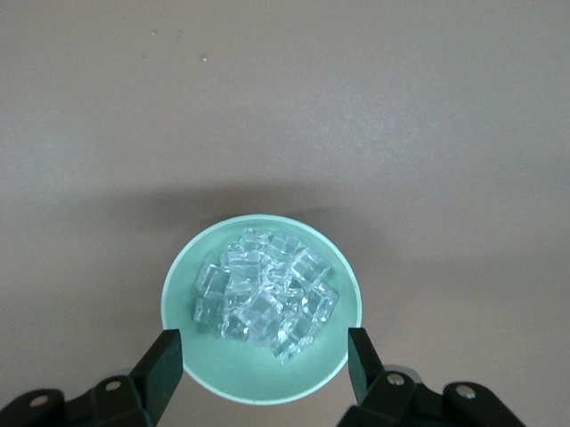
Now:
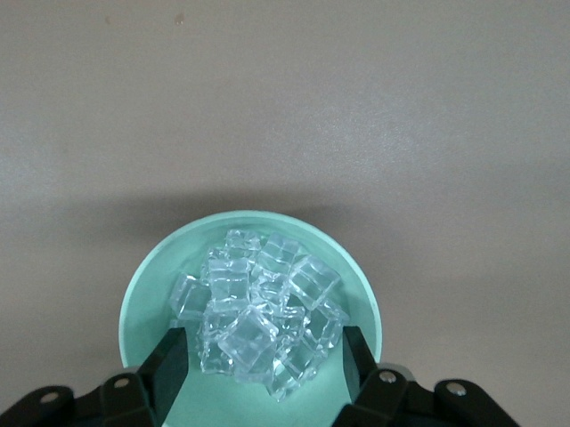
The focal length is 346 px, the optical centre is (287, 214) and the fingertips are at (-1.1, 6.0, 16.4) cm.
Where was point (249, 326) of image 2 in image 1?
[260, 303]
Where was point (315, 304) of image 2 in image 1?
[311, 286]
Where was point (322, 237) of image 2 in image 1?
[317, 235]
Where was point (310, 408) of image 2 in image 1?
[307, 368]
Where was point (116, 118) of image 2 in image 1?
[150, 135]
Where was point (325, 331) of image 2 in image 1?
[319, 308]
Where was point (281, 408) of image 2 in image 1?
[285, 368]
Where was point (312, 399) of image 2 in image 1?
[308, 362]
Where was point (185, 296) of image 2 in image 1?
[209, 280]
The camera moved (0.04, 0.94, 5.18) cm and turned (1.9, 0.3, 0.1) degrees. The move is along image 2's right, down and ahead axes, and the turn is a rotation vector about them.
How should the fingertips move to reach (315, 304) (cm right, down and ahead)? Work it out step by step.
Match in image 1: (311, 286)
Lens distortion: small
Corrected for the turn = (311, 286) rotated by (-1.9, -0.3, -0.1) degrees = (309, 298)
Disparity in x = 309 - 315 = -6 px, too small to triangulate
Estimated depth ~ 20.0 cm
Right of the camera = (x - centre x) * depth / focal length = (315 - 287) * 20.0 / 346 = 1.6 cm
Down from the camera = (y - centre y) * depth / focal length = (304 - 214) * 20.0 / 346 = 5.2 cm
Offset = (right, down, depth) - fingertips = (1.6, 5.2, 20.0) - (-1.1, 6.0, 16.4) = (2.7, -0.8, 3.6) cm
Between the fingers? no
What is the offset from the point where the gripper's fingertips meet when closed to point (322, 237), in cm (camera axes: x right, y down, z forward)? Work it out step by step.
Match in image 1: (317, 235)
Lens distortion: small
Corrected for the turn = (317, 235) rotated by (-1.9, -0.3, -0.1) degrees = (315, 246)
Disparity in y = 246 - 237 = 9 px, too small to triangulate
Estimated depth ~ 16.9 cm
Right of the camera = (x - centre x) * depth / focal length = (322 - 287) * 16.9 / 346 = 1.7 cm
Down from the camera = (y - centre y) * depth / focal length = (237 - 214) * 16.9 / 346 = 1.1 cm
Offset = (right, down, depth) - fingertips = (1.7, 1.1, 16.9) - (-1.1, 6.0, 16.4) = (2.8, -4.9, 0.5) cm
Between the fingers? no
